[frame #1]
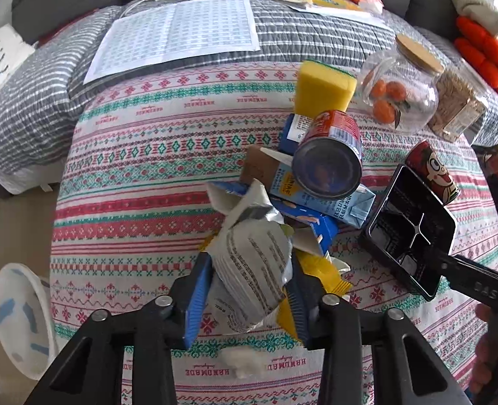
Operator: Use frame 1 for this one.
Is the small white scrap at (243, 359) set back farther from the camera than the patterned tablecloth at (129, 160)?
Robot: No
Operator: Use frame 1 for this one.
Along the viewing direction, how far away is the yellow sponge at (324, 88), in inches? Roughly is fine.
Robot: About 8in
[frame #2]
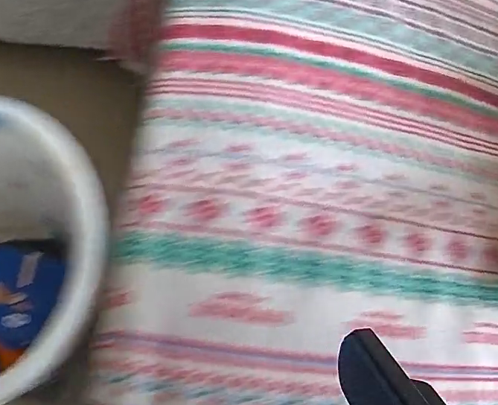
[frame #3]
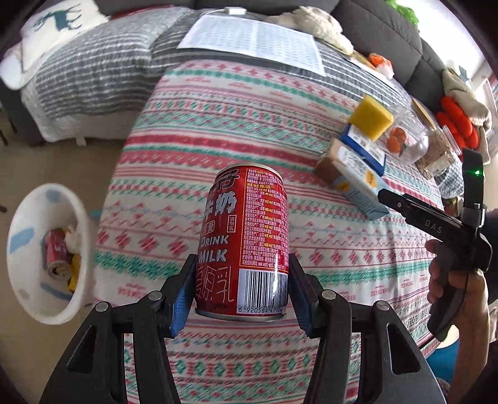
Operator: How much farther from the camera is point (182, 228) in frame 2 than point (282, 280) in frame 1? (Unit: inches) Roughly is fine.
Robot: 5in
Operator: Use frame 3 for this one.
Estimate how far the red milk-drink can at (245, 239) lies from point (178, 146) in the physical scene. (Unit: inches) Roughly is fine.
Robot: About 7in
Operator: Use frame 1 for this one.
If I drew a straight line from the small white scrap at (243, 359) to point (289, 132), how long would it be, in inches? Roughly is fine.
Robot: About 9in
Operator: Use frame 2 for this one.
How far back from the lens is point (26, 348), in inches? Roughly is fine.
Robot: About 11in
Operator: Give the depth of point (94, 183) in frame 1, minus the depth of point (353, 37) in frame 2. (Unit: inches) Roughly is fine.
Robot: -3in
